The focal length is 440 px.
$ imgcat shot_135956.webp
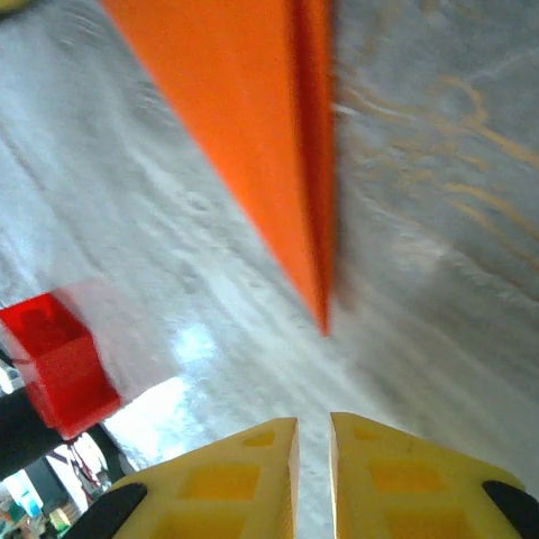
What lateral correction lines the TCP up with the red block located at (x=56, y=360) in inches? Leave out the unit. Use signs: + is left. 5.4
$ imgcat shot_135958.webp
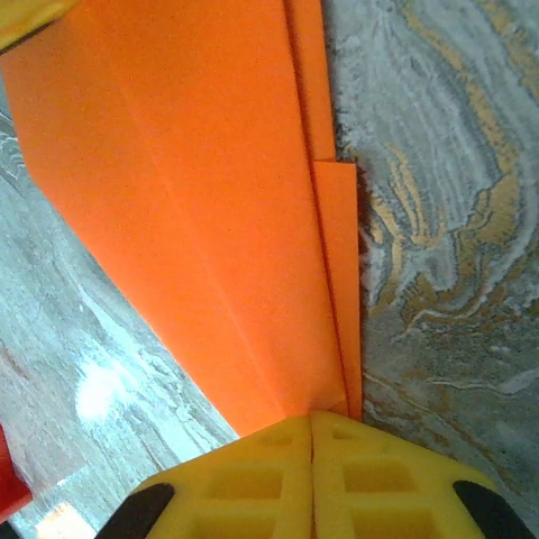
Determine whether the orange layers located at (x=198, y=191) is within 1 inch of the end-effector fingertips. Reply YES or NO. NO
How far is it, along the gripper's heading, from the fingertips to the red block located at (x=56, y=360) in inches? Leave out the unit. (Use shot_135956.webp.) 4.9
